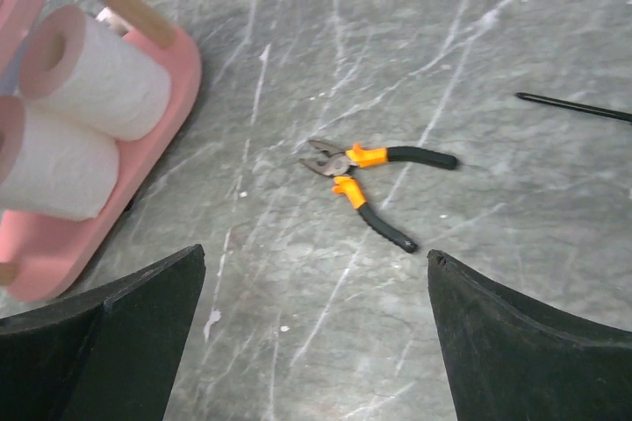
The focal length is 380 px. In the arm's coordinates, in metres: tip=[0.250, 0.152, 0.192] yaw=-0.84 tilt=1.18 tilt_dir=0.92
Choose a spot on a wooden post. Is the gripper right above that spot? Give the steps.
Wooden post: at (151, 26)
Going straight down, the gripper lands at: (414, 285)
Error right in the image ~ -0.252 m
Error up in the image ~ 0.279 m
Image right, in the arm's axes = (cos(yaw), sin(yaw)) = (cos(-0.84), sin(-0.84)) = (0.667, -0.745)
Image up, in the arm's axes = (-sin(yaw), cos(yaw)) = (0.745, 0.667)
Move = error right * image right + error up * image up = -0.252 * (0.667, -0.745) + 0.279 * (0.745, 0.667) = (0.040, 0.374) m
Target = tip + move = (0.250, 0.152) + (0.040, 0.374) = (0.290, 0.526) m
Distance to move = sqrt(0.040**2 + 0.374**2) = 0.376 m
Lined up (within 0.02 m)? 0.376 >= 0.02, so no
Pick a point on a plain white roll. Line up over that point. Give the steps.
Plain white roll: at (91, 79)
Going straight down, the gripper lands at: (414, 285)
Error right in the image ~ -0.258 m
Error up in the image ~ 0.186 m
Image right, in the arm's axes = (cos(yaw), sin(yaw)) = (cos(-0.84), sin(-0.84)) = (0.667, -0.745)
Image up, in the arm's axes = (-sin(yaw), cos(yaw)) = (0.745, 0.667)
Move = error right * image right + error up * image up = -0.258 * (0.667, -0.745) + 0.186 * (0.745, 0.667) = (-0.034, 0.316) m
Target = tip + move = (0.250, 0.152) + (-0.034, 0.316) = (0.216, 0.468) m
Distance to move = sqrt((-0.034)**2 + 0.316**2) = 0.318 m
Lined up to begin with (within 0.02 m)? 0.318 >= 0.02, so no
